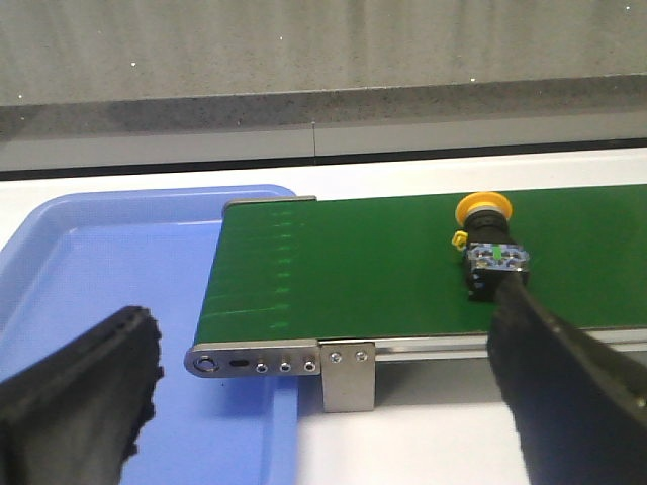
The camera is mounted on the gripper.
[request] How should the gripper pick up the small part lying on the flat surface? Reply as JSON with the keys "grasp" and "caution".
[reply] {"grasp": "close the fingers gently on both sides of its body", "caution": "avoid scraping the surface beneath it"}
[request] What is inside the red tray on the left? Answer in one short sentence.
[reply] The tray on the left is blue, not red, and the part of it in view looks empty.
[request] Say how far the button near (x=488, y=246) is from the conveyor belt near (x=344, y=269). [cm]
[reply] 9.8 centimeters
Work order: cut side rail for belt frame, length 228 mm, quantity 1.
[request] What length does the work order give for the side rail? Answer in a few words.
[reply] 228 mm
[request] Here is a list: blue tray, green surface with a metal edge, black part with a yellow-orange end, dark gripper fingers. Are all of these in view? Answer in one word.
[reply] Yes
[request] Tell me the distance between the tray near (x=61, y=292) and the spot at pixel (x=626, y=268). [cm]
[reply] Around 44.8 centimeters.
